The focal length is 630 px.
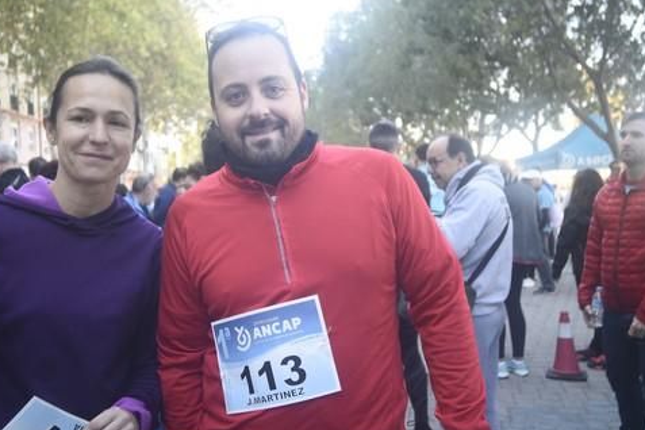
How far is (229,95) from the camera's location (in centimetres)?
197

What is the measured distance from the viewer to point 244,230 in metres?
1.92

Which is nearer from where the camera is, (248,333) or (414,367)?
(248,333)

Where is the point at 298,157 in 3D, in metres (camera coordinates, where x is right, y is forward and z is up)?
(-0.08, 1.96, 0.18)

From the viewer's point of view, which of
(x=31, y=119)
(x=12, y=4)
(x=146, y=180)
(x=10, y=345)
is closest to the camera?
(x=10, y=345)

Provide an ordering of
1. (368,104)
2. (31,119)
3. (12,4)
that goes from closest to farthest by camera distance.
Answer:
1. (12,4)
2. (368,104)
3. (31,119)

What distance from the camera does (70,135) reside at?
187 cm

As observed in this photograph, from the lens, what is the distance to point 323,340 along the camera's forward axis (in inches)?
72.2

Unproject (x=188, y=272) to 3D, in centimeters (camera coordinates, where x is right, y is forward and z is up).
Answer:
(-41, 192, -18)

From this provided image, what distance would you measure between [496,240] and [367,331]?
2450mm

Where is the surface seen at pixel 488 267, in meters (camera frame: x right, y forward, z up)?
(1.06, 4.11, -0.33)

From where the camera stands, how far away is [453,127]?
102 feet

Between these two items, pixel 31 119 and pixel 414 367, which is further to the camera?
pixel 31 119

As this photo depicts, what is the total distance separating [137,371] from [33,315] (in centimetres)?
39

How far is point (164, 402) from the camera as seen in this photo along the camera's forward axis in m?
1.97

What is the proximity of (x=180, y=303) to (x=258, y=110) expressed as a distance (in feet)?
2.11

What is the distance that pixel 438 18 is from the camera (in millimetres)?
15805

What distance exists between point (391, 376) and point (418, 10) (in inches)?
752

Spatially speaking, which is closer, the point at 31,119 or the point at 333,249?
the point at 333,249

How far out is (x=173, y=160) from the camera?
5990 cm

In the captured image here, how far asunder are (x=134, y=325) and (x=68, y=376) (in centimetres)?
24

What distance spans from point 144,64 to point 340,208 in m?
27.2

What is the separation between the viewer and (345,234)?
1.89 m
